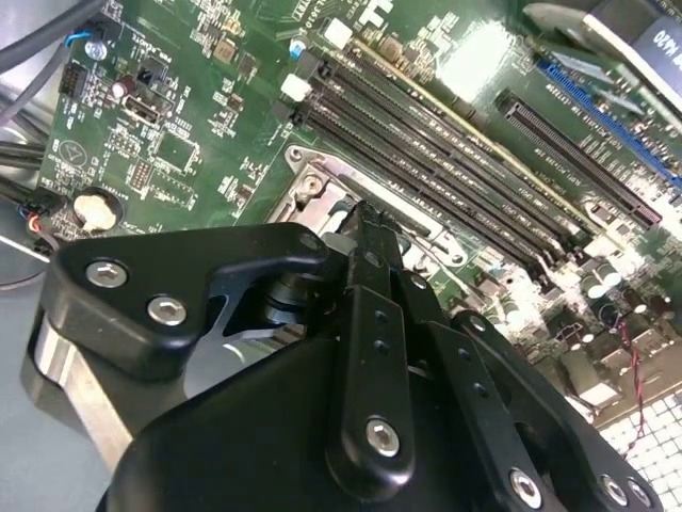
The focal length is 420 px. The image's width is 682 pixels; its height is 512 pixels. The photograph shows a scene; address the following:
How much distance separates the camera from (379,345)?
3.31 inches

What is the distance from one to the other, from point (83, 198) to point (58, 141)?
0.027 metres

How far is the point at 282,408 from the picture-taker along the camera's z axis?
0.068 meters

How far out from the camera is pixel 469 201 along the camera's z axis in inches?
7.45

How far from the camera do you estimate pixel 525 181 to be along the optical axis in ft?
0.598

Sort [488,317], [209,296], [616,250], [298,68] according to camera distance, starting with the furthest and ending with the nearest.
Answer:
[488,317] → [616,250] → [298,68] → [209,296]

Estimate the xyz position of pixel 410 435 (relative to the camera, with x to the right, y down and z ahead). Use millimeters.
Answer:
(11, 28, 66)

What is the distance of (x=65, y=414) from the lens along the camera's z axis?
76mm

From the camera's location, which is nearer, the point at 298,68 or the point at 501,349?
the point at 501,349

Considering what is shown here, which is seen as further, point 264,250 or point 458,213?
point 458,213

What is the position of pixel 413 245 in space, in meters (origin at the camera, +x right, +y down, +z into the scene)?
(0.036, -0.004, 0.202)

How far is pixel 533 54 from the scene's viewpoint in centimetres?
15.8

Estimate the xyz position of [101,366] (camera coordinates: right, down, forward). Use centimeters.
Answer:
(-3.8, 1.8, 6.7)

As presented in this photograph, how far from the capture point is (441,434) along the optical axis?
0.077 metres

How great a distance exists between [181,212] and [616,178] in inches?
7.68

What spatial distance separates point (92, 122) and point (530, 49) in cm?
18.2

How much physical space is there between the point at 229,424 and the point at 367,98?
138mm

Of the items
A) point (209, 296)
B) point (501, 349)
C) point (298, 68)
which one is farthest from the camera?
point (298, 68)

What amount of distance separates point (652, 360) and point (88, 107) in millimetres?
298

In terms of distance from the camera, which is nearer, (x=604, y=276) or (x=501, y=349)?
(x=501, y=349)

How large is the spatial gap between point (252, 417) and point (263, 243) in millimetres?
47

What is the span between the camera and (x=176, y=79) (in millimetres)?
170

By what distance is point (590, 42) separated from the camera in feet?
0.339
